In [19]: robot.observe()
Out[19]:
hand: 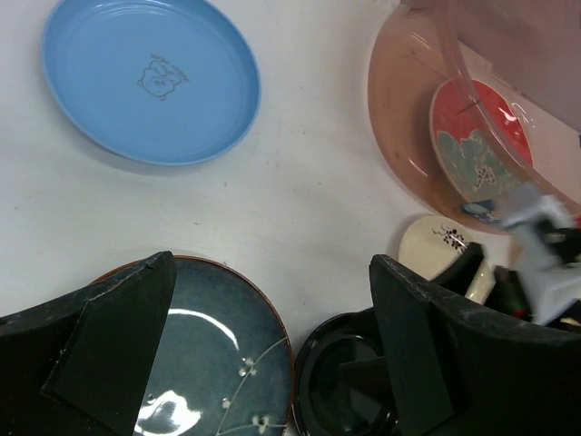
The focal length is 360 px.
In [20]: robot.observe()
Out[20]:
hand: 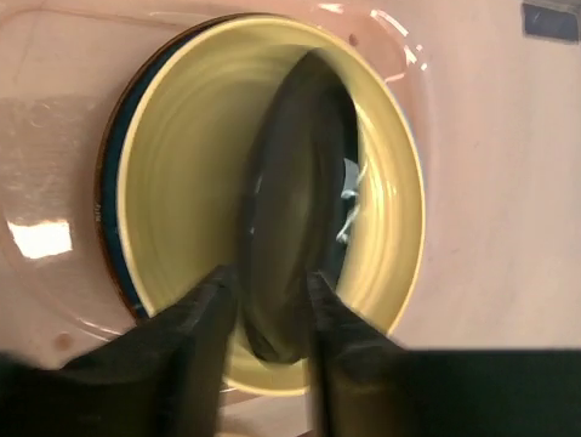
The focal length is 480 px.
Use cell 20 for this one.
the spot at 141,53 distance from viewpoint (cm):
27.1
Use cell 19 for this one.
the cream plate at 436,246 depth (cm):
46.6
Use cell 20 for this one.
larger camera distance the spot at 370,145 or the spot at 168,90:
spot at 370,145
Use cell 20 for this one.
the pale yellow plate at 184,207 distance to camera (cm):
22.8
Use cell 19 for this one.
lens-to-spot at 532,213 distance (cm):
19.8
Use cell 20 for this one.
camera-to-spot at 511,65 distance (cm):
46.0
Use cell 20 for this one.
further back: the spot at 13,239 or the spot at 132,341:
spot at 13,239
